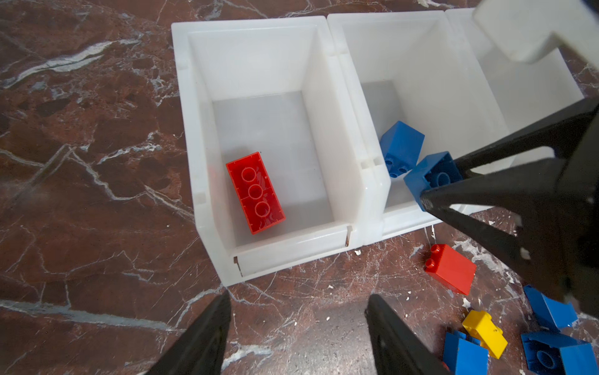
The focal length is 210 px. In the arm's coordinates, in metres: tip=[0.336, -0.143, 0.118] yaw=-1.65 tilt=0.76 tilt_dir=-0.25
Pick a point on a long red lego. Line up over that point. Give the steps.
Long red lego: at (254, 190)
Spot straight below the gripper: (278, 279)
Offset right in the image ≈ -0.024 m
Offset up in the image ≈ 0.073 m
Image right, in the arm's axes = (cos(yaw), sin(yaw)) = (cos(-1.65), sin(-1.65)) = (-0.079, -0.997)
Image up, in the arm's axes = (-sin(yaw), cos(yaw)) = (0.997, -0.079)
Move = offset right × image right + offset up × image up = -0.024 × (-0.079, -0.997) + 0.073 × (0.997, -0.079) = (0.075, 0.018) m
Target = tip + move = (0.336, -0.143) + (0.075, 0.018) = (0.411, -0.125) m
Length of the move = √(0.075² + 0.018²) = 0.077 m
Already lined up (within 0.02 m)? 0.077 ≥ 0.02, so no
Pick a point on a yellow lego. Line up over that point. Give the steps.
Yellow lego: at (477, 323)
Spot straight below the gripper: (278, 279)
Offset right in the image ≈ 0.194 m
Offset up in the image ≈ -0.042 m
Image right, in the arm's axes = (cos(yaw), sin(yaw)) = (cos(-1.65), sin(-1.65)) = (-0.079, -0.997)
Image up, in the arm's axes = (-sin(yaw), cos(yaw)) = (0.997, -0.079)
Move = offset right × image right + offset up × image up = 0.194 × (-0.079, -0.997) + (-0.042) × (0.997, -0.079) = (-0.057, -0.190) m
Target = tip + move = (0.336, -0.143) + (-0.057, -0.190) = (0.279, -0.333) m
Length of the move = √((-0.057)² + (-0.190)²) = 0.198 m
Already lined up (within 0.02 m)? 0.198 ≥ 0.02, so no
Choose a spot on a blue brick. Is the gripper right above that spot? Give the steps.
Blue brick: at (402, 139)
Spot straight below the gripper: (278, 279)
Offset right in the image ≈ 0.120 m
Offset up in the image ≈ 0.124 m
Image right, in the arm's axes = (cos(yaw), sin(yaw)) = (cos(-1.65), sin(-1.65)) = (-0.079, -0.997)
Image up, in the arm's axes = (-sin(yaw), cos(yaw)) = (0.997, -0.079)
Move = offset right × image right + offset up × image up = 0.120 × (-0.079, -0.997) + 0.124 × (0.997, -0.079) = (0.114, -0.129) m
Target = tip + move = (0.336, -0.143) + (0.114, -0.129) = (0.450, -0.272) m
Length of the move = √(0.114² + (-0.129)²) = 0.172 m
Lined up (within 0.02 m)? 0.172 ≥ 0.02, so no
